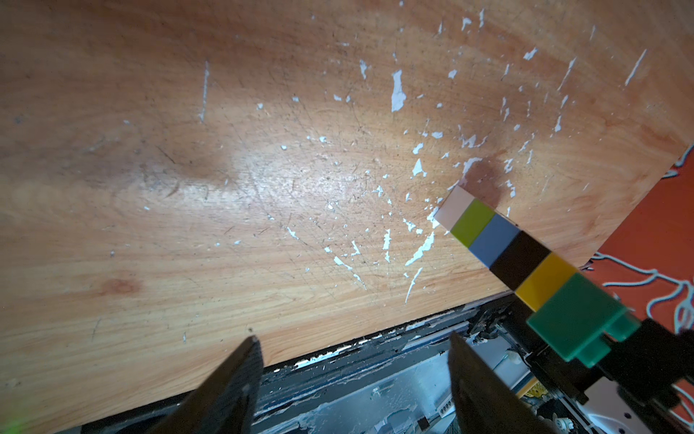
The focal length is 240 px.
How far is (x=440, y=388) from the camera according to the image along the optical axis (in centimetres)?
58.1

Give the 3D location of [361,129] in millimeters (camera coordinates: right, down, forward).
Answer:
(6, -42, 136)

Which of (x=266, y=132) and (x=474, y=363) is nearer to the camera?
(x=474, y=363)

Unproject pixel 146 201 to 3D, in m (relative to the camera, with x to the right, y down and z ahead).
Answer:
(-0.093, -0.004, 0.110)

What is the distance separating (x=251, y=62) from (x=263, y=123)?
0.02 meters

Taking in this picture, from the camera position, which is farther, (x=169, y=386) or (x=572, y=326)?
(x=169, y=386)

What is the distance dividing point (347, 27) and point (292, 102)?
39 millimetres

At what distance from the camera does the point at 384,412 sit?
0.48 m

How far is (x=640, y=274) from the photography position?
0.52 metres

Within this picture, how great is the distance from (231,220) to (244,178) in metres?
0.03

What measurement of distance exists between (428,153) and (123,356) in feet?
0.75

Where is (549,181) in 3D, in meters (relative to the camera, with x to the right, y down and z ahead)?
(0.213, -0.030, 0.262)

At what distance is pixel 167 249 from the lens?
125 millimetres

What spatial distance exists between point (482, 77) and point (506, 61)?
1.9 centimetres

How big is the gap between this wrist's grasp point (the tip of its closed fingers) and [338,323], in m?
0.15

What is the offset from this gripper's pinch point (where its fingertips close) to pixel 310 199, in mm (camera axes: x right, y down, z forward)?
(-24, -57, 51)

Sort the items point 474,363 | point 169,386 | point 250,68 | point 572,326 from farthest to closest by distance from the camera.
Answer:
point 169,386 > point 572,326 > point 250,68 > point 474,363

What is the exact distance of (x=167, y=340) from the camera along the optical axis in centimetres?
15.6

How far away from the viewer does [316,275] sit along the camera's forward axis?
0.18 metres

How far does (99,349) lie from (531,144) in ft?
1.10

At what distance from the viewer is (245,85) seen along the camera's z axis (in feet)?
0.34

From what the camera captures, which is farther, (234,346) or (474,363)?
(234,346)

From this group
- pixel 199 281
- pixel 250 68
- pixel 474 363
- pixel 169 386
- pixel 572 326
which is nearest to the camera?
pixel 474 363

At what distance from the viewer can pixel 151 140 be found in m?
0.10

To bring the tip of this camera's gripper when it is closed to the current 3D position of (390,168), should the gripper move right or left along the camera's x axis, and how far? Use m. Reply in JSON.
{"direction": "right", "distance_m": 0.026}

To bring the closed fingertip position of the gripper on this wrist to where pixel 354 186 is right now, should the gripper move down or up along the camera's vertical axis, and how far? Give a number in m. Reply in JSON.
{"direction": "up", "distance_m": 0.065}

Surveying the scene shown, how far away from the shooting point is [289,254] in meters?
0.16
